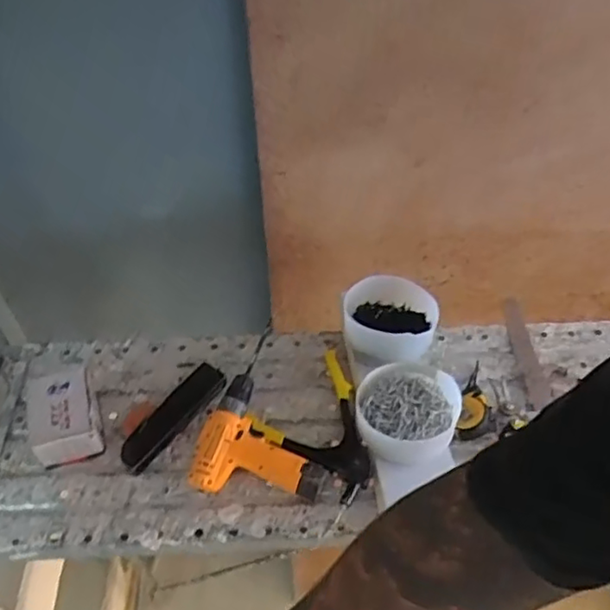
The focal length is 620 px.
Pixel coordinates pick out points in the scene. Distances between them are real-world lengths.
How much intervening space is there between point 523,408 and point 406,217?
479 millimetres

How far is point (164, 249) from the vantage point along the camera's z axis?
1.469 metres

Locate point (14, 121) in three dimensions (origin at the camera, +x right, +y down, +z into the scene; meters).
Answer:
(-0.629, -0.397, 1.348)

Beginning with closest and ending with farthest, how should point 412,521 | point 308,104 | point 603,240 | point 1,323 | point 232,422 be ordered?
point 412,521
point 232,422
point 308,104
point 603,240
point 1,323

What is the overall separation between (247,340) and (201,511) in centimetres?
32.5

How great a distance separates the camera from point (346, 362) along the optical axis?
3.663ft

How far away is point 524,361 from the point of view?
110.3 centimetres

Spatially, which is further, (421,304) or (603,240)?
(603,240)

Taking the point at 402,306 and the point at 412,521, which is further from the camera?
the point at 402,306

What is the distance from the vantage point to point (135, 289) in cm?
154.0

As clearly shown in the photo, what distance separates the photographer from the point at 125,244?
4.841 feet

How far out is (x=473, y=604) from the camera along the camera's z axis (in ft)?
1.195

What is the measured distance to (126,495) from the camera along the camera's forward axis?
3.135ft

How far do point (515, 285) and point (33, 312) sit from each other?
3.763ft

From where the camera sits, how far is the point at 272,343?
1.155 meters

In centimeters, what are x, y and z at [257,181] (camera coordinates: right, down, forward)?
(-10.0, -25.8, 129.4)

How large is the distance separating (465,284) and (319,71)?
583 millimetres

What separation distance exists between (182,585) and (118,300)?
119.2 centimetres

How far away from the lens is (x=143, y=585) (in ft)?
7.173

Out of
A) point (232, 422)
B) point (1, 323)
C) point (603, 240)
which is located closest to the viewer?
point (232, 422)

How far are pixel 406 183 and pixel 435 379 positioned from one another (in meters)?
0.442

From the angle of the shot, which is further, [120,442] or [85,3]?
[85,3]

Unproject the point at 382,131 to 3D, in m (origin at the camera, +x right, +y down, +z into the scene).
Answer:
(0.141, -0.317, 1.139)
